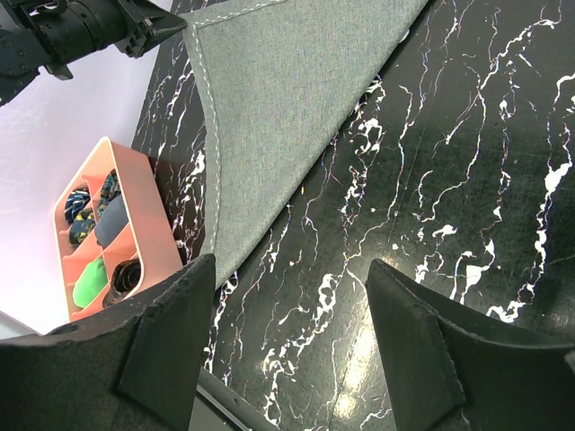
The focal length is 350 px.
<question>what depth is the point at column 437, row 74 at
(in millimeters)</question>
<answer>377</answer>
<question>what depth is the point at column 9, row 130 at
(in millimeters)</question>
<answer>625</answer>
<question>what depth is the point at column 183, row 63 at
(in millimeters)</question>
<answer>663</answer>
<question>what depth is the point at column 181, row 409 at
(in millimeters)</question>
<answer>108</answer>
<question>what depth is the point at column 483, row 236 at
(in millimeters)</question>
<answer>330</answer>
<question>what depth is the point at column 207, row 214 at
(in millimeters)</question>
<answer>558</answer>
